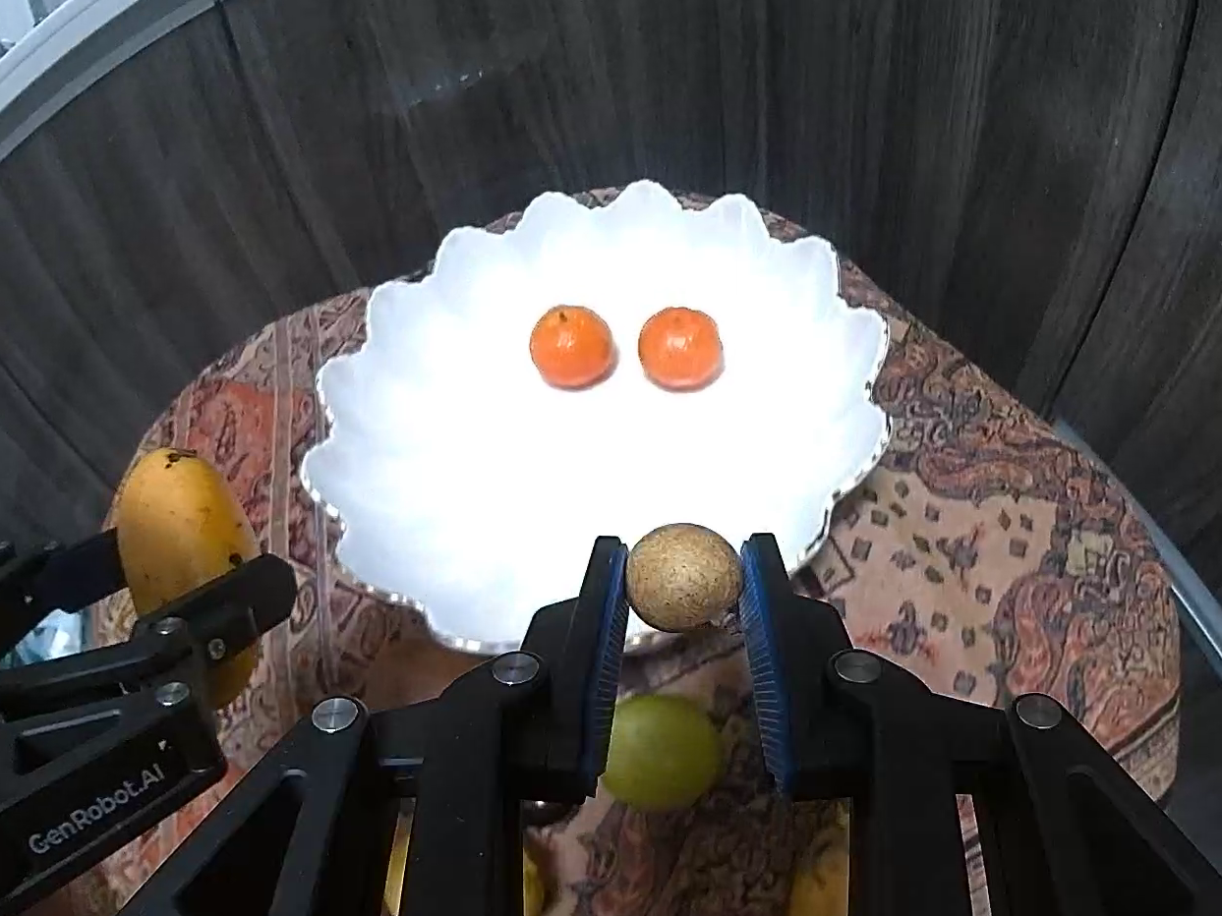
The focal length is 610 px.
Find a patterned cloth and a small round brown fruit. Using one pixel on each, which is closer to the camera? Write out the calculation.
Patterned cloth: at (1018, 563), depth ≈ 25.3 cm
Small round brown fruit: at (683, 576), depth ≈ 10.7 cm
Comparison: 10.7 < 25.3
Closer: small round brown fruit
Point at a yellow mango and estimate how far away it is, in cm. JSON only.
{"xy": [183, 532], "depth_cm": 11.6}
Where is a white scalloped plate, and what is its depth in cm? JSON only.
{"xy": [399, 464], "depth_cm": 29.7}
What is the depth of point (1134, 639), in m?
0.21
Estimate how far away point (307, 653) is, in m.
0.25
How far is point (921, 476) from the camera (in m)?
0.29
